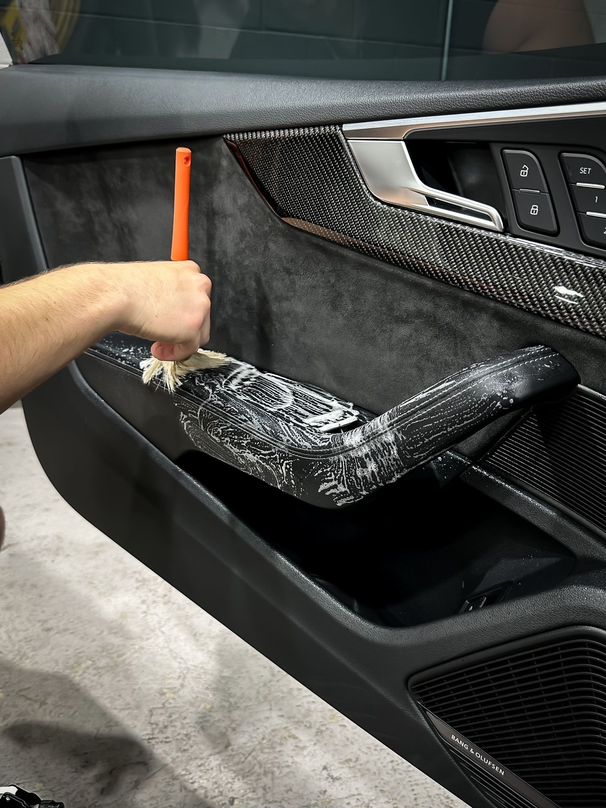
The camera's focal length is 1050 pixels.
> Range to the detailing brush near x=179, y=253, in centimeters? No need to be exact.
It's 91 centimeters away.
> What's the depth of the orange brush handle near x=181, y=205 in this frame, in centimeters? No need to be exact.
Roughly 90 centimeters.
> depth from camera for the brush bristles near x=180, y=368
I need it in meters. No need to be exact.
It's about 0.93 meters away.
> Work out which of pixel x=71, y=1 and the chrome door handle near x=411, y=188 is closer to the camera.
The chrome door handle near x=411, y=188 is the nearer one.
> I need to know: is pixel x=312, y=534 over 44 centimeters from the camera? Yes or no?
yes
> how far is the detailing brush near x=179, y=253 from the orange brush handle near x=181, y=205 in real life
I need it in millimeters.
Approximately 41 millimeters.
